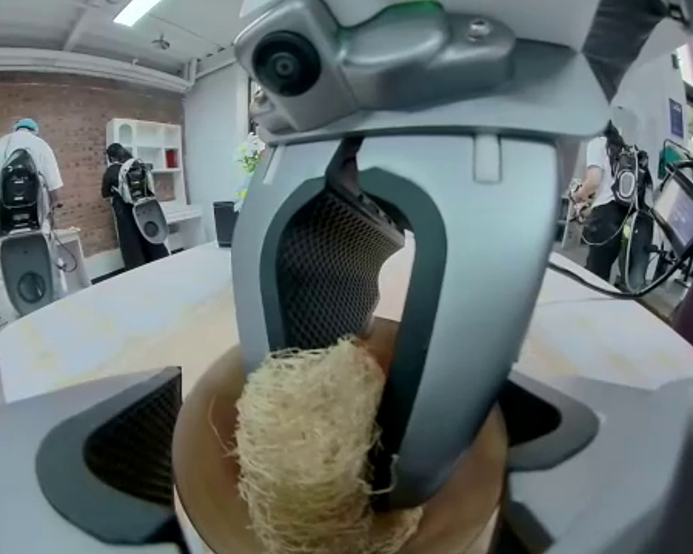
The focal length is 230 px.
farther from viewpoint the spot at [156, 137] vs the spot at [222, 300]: The spot at [156, 137]
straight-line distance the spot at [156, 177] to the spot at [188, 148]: 0.74 m
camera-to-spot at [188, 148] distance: 2.89 m
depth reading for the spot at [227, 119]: 2.59 m
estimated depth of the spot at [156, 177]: 2.53 m
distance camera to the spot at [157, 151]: 2.35 m
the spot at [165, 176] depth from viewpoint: 2.68 m
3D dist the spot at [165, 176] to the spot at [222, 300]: 3.77 m
